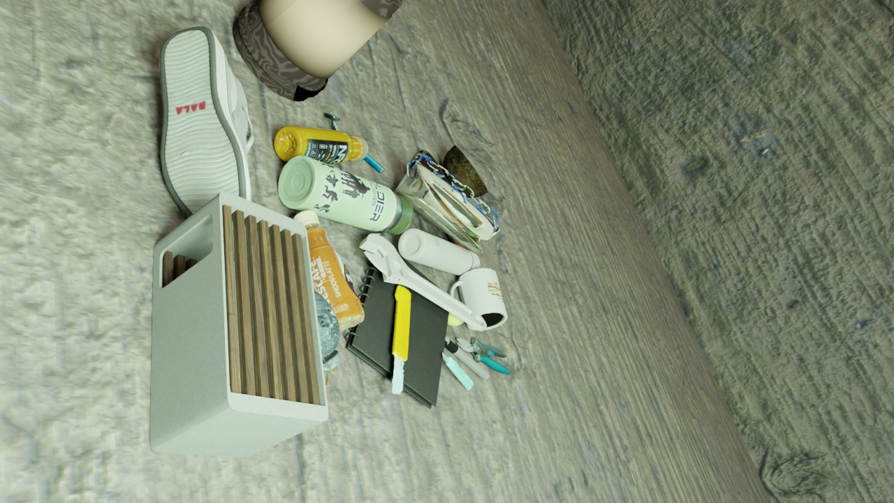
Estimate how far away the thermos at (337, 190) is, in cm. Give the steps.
Edges: (278, 176), (411, 220)
Actual size across the line of sight: about 21.2 cm
Size in pixels = sqrt((411 - 278)^2 + (220 - 176)^2) = 140 px
Focal length: about 640 px
Distance from the camera = focal length * actual size / size in pixels = 640 * 21.2 / 140 = 96.9 cm
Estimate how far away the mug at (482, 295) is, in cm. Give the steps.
Edges: (470, 270), (485, 329)
Actual size across the line of sight: about 11.1 cm
Size in pixels = sqrt((485 - 470)^2 + (329 - 270)^2) = 61 px
Distance from the camera = focal length * actual size / size in pixels = 640 * 11.1 / 61 = 116.5 cm
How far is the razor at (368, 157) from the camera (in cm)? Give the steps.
Edges: (325, 112), (380, 173)
Actual size across the line of sight: about 14.1 cm
Size in pixels = sqrt((380 - 325)^2 + (173 - 112)^2) = 82 px
Distance from the camera = focal length * actual size / size in pixels = 640 * 14.1 / 82 = 110.0 cm
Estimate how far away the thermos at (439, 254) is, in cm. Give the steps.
Edges: (400, 236), (477, 268)
Actual size across the line of sight: about 14.7 cm
Size in pixels = sqrt((477 - 400)^2 + (268 - 236)^2) = 83 px
Distance from the camera = focal length * actual size / size in pixels = 640 * 14.7 / 83 = 113.3 cm
